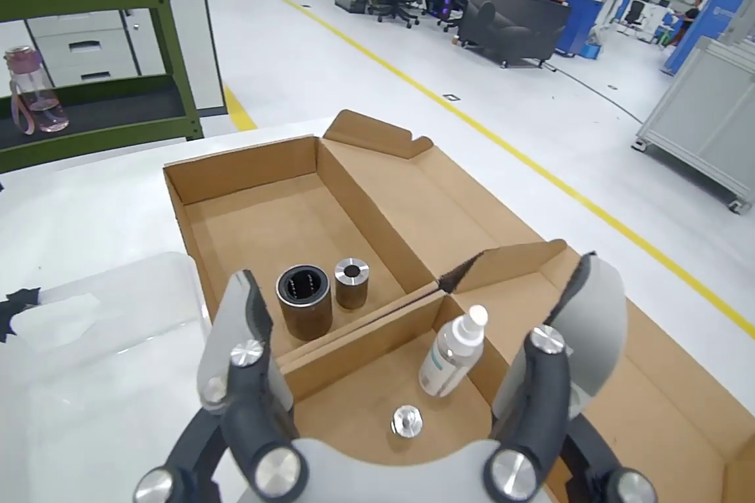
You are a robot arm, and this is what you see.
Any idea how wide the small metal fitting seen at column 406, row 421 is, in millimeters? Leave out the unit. 29
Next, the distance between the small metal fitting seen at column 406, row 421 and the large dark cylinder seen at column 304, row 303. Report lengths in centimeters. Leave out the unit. 14.4
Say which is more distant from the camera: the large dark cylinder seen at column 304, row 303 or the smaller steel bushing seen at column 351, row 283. smaller steel bushing
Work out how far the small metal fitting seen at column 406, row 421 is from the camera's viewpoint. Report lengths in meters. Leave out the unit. 0.288
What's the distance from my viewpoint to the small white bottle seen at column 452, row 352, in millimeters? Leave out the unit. 256
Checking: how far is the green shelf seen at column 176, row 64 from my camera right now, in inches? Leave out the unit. 30.8
